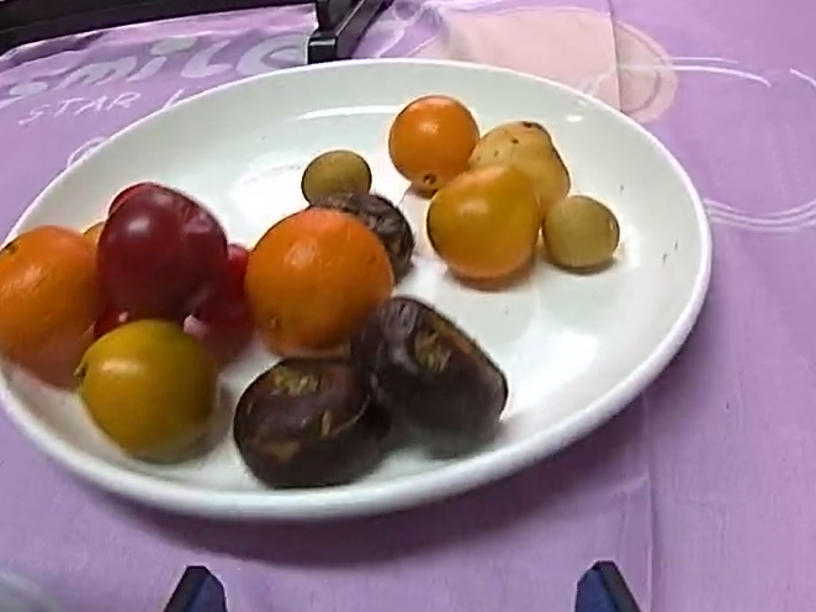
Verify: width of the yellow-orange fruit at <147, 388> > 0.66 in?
yes
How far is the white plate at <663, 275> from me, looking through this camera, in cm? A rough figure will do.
~24 cm
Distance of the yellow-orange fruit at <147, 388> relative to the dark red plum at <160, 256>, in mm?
~38 mm
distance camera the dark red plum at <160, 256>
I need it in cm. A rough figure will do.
~20 cm
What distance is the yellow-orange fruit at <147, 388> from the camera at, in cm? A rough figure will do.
~19 cm
